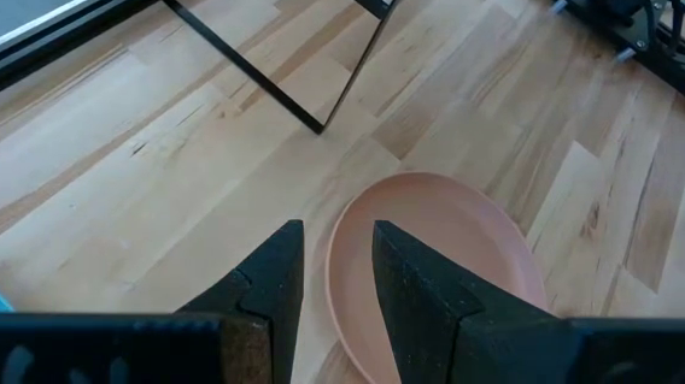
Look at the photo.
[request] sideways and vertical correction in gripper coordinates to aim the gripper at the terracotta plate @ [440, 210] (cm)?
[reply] The gripper should go 10.9 centimetres right and 9.8 centimetres down.
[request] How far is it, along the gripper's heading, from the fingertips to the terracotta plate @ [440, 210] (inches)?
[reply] Around 8.8 inches to go.
